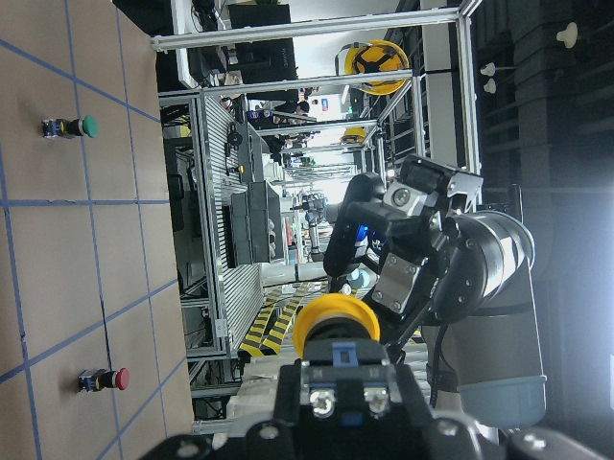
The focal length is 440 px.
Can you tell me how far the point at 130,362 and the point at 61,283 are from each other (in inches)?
11.68

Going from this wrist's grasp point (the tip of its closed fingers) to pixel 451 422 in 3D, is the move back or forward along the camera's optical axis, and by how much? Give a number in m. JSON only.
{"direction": "back", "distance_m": 0.046}

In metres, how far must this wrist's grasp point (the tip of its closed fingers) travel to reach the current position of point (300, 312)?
0.06

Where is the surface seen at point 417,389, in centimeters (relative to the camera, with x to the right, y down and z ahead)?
(3.3, 4.9, 13.6)

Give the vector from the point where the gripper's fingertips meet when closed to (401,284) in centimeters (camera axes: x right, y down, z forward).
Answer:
(4.0, -2.7, 9.5)

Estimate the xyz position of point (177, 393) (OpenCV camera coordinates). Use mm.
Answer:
(-368, 451, 1216)

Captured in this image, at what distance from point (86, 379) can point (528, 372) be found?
724mm

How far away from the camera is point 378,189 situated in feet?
1.11

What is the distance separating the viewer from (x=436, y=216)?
0.25 meters

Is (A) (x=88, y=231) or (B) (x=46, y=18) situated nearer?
(B) (x=46, y=18)

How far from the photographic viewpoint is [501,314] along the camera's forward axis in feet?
1.25

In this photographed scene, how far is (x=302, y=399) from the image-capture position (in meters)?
0.13

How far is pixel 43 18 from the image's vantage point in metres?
0.76

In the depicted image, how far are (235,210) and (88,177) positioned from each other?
4.123ft

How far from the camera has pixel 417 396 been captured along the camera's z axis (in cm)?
13.2

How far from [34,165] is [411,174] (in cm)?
67.8

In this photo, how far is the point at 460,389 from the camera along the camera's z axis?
40.5cm

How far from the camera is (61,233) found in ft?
2.54

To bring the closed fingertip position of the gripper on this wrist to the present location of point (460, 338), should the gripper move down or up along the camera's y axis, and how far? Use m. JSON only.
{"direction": "down", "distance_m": 0.040}

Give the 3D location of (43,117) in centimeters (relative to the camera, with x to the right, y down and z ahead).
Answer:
(-45.2, -18.9, 74.8)

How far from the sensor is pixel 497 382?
38.3 cm

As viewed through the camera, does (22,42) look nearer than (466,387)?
No

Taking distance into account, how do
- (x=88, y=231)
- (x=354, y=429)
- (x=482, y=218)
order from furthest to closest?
1. (x=88, y=231)
2. (x=482, y=218)
3. (x=354, y=429)

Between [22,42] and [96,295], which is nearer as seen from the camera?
[22,42]

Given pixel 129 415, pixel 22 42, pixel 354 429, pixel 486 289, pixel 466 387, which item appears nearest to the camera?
pixel 354 429

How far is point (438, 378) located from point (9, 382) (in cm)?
58.4

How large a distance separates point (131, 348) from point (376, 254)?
0.84 metres
